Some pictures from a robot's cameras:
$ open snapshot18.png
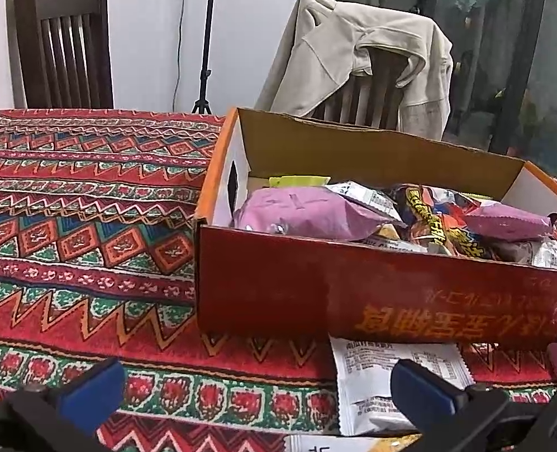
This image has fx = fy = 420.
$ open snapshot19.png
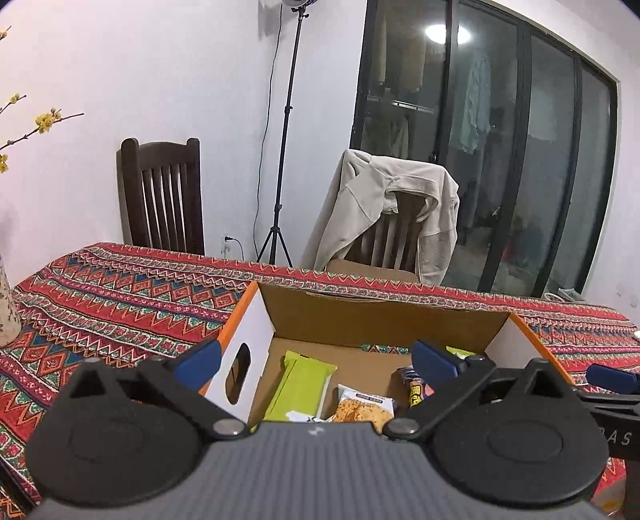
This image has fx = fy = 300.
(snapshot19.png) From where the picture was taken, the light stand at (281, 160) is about 159 cm away.
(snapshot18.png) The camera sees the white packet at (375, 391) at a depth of 19 cm.
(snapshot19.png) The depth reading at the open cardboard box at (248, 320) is 28 cm.
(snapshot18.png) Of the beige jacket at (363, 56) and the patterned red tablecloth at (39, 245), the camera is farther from the beige jacket.
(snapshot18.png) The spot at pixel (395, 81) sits 119 cm from the camera.
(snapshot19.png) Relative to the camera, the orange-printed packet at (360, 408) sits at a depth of 23 cm.
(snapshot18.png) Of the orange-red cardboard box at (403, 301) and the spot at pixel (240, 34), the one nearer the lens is the orange-red cardboard box at (403, 301).
